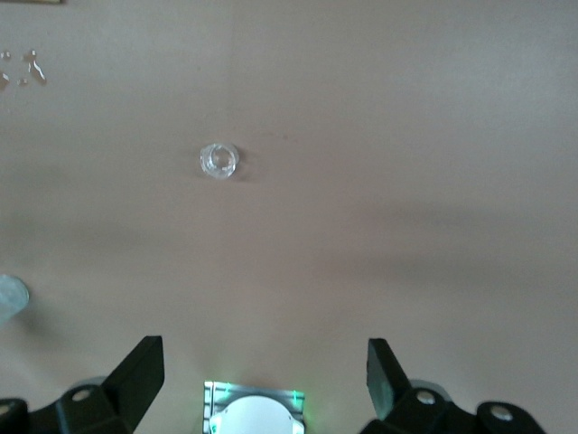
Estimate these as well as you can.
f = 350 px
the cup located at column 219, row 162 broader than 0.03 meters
yes
